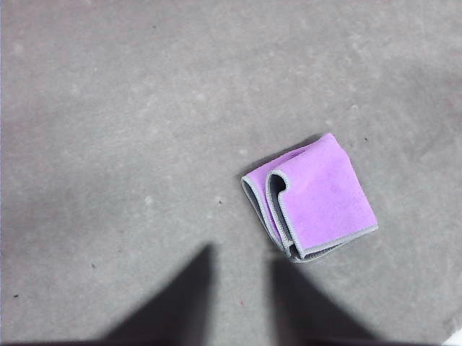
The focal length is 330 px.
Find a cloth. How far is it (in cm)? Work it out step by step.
Position in the image: (308, 200)
Edge pixels: (286, 153), (332, 248)
Size in the image = √((332 − 286)² + (248 − 153)²) = 106 px
Actual size ≈ 12.4 cm
Distance from the camera = focal length × actual size / size in the image = 330 × 12.4 / 106 = 38.6 cm
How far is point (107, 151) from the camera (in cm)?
37.4
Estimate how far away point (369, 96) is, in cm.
46.5
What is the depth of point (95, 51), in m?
0.404
